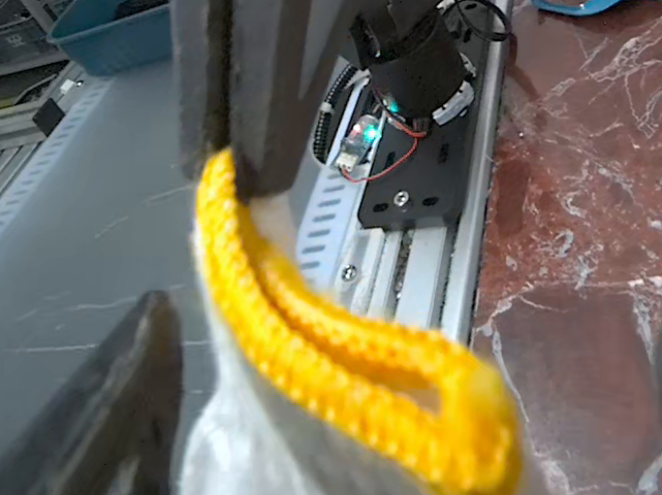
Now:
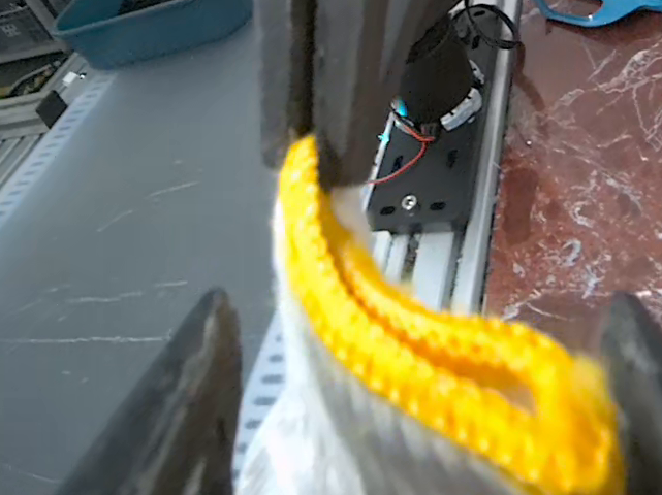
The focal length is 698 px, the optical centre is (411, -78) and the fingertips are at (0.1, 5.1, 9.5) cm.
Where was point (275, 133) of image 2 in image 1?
[193, 147]
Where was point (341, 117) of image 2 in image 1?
[257, 131]
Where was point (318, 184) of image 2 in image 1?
[235, 198]
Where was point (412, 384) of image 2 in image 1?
[329, 392]
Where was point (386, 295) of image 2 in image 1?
[310, 303]
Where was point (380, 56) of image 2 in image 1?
[301, 69]
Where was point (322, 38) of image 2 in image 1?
[238, 54]
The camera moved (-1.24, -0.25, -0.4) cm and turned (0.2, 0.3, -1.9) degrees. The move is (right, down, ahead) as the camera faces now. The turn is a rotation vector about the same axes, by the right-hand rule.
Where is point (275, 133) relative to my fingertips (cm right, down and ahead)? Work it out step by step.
Same point in image 1: (193, 147)
Lens distortion: small
Corrected for the turn = (193, 147) rotated by (-0.2, -0.3, 1.9) degrees = (181, 143)
Parallax in x = 181 − 275 = -94 px
Pixels from centre = 181 − 411 = -230 px
Depth = (focal length × move right − pixels from centre × move ahead) ÷ parallax = (698 × (-1.24) − (-230) × (-0.4)) ÷ (-94) = (-865.52 − 92) ÷ (-94) = -957.52 ÷ (-94) = 10.2 cm
Right of the camera ≈ -2.0 cm
Down from the camera ≈ 2.9 cm
From the fingertips = (right, down, depth) − fingertips = (-2.0, 2.9, 10.2) − (0.1, 5.1, 9.5) = (-2.1, -2.2, 0.7) cm
Between the fingers? no
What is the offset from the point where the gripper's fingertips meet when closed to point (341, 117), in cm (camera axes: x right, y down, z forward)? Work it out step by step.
Same point in image 1: (257, 131)
Lens distortion: small
Corrected for the turn = (257, 131) rotated by (-0.2, -0.3, 1.9) degrees = (246, 129)
Parallax in x = 246 − 341 = -95 px
Pixels from centre = 246 − 411 = -165 px
Depth = (focal length × move right − pixels from centre × move ahead) ÷ parallax = (698 × (-1.24) − (-165) × (-0.4)) ÷ (-95) = (-865.52 − 66) ÷ (-95) = -931.52 ÷ (-95) = 9.8 cm
Right of the camera ≈ -1.0 cm
Down from the camera ≈ 2.5 cm
From the fingertips = (right, down, depth) − fingertips = (-1.0, 2.5, 9.8) − (0.1, 5.1, 9.5) = (-1.1, -2.6, 0.3) cm
Between the fingers? no
